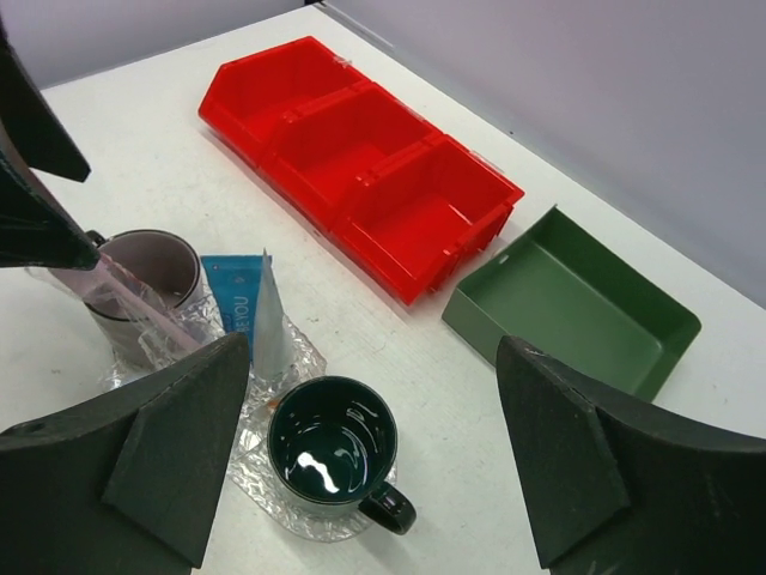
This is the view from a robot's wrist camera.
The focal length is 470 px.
Q1. Along the approach direction, how far is the dark green mug @ 333,428 past the fingertips? In centimetres, please. Number only.
A1. 8.3

Q2. Along the approach direction, how far is the dark green square bin @ 554,290 past the fingertips? In centimetres, please. Number only.
A2. 26.7

Q3. Along the approach direction, how far is the red three-compartment bin @ 400,197 past the fingertips? In centimetres, please. Number only.
A3. 35.2

